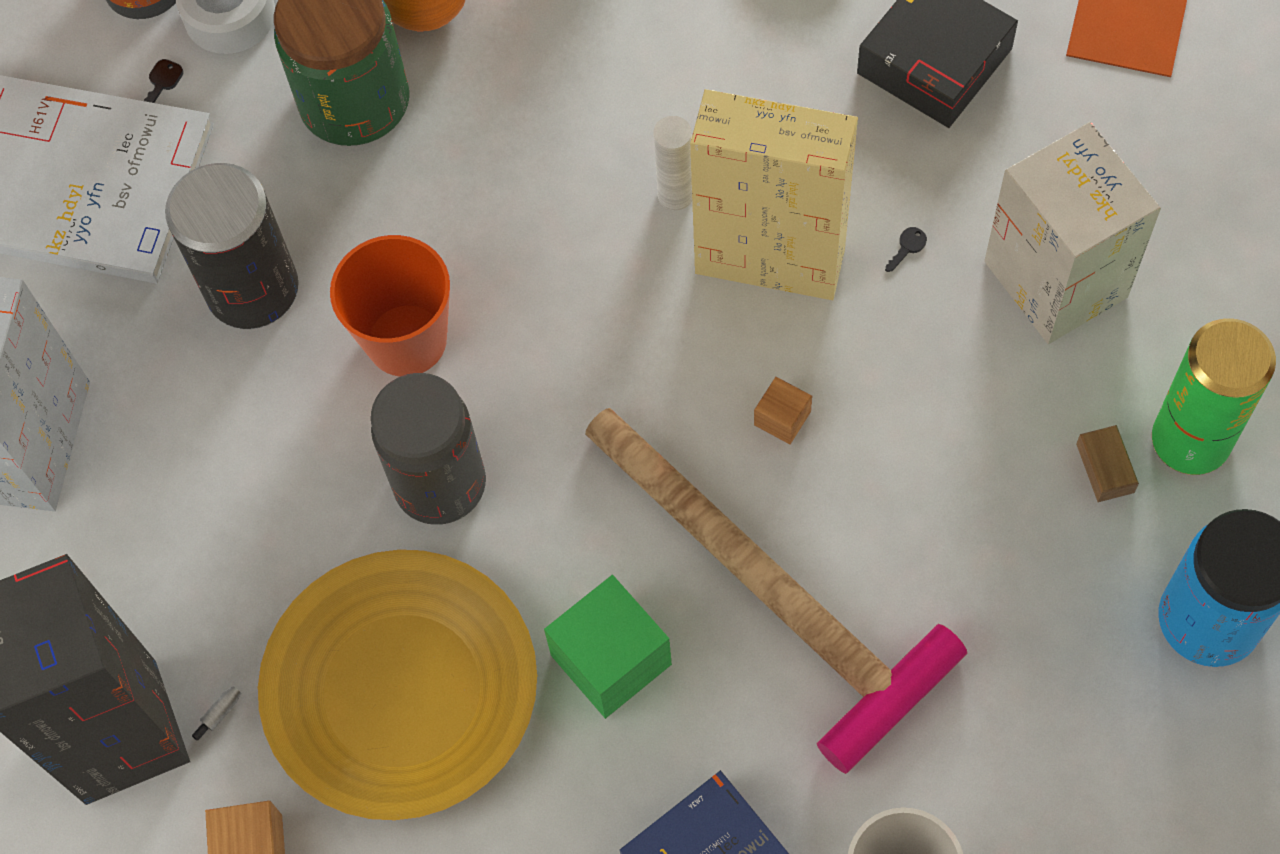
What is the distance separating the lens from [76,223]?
1.517m

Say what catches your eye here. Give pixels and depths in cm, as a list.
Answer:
- box (771,193): 136.9 cm

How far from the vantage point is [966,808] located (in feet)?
4.399

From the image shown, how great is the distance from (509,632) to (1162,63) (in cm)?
62.8

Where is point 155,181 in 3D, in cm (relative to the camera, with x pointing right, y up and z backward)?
(-34.4, 17.4, -152.8)

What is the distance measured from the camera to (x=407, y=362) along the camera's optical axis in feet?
4.738

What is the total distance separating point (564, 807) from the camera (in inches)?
53.21

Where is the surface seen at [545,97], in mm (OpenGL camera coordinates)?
(-69, 239, -1560)

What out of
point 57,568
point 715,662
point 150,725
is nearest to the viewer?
point 57,568

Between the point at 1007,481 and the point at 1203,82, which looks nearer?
the point at 1007,481

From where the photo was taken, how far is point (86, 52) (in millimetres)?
1591

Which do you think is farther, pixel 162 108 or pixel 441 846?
pixel 162 108

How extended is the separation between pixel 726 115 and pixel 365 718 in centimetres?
44.6

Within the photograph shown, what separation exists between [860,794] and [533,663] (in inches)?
8.72

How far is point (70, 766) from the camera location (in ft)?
4.245

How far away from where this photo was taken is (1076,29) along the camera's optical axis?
1561 mm

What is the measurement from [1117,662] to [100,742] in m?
0.634

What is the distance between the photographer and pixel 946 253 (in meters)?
1.496
